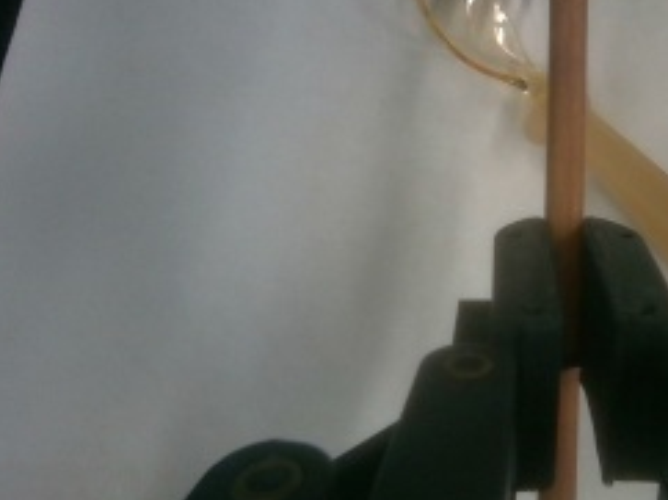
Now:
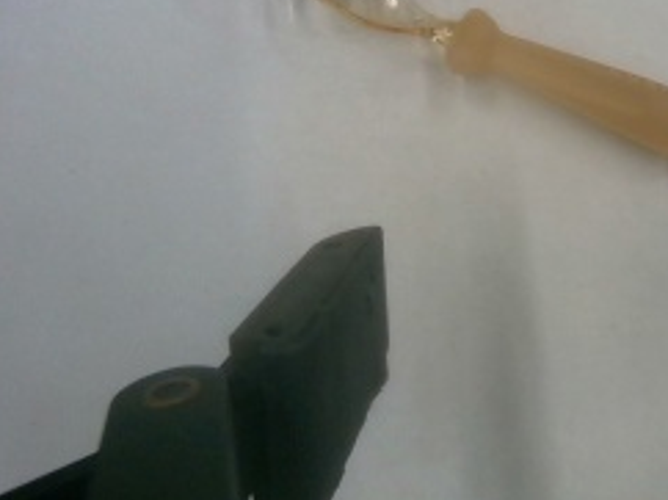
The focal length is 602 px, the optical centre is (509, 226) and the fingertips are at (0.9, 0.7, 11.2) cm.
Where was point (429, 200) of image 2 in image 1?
[454, 246]
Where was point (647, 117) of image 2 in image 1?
out of view
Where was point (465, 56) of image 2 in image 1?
[543, 126]
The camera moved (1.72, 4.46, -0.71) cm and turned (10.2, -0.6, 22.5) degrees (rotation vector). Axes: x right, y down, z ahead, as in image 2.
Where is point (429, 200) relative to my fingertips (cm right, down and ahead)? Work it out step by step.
Match in image 1: (454, 246)
Lens distortion: small
Without the rotation = (454, 246) rotated by (-10.2, 0.6, -22.5) degrees = (492, 371)
Parallax in y = 371 - 200 = 171 px
Pixels from centre = 371 - 226 = 145 px
Depth = (focal length * move down - pixels from centre * move ahead) / parallax = (602 * 4.46 - 145 * (-0.71)) / 171 = (2684.92 - (-102.95)) / 171 = 2787.87 / 171 = 16.3 cm
Right of the camera = (x - centre x) * depth / focal length = (429 - 509) * 16.3 / 602 = -2.2 cm
Down from the camera = (y - centre y) * depth / focal length = (200 - 226) * 16.3 / 602 = -0.7 cm
Offset = (right, down, depth) - fingertips = (-2.2, -0.7, 16.3) - (0.9, 0.7, 11.2) = (-3.1, -1.4, 5.1) cm
Between the fingers? no
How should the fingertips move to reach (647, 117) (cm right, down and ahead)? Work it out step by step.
Match in image 1: out of view, so can't triangulate
Estimated depth ~ 17.0 cm
Right of the camera = (x - centre x) * depth / focal length = (647 - 509) * 17.0 / 602 = 3.9 cm
Down from the camera = (y - centre y) * depth / focal length = (117 - 226) * 17.0 / 602 = -3.1 cm
Offset = (right, down, depth) - fingertips = (3.9, -3.1, 17.0) - (0.9, 0.7, 11.2) = (3.0, -3.8, 5.8) cm
Between the fingers? no
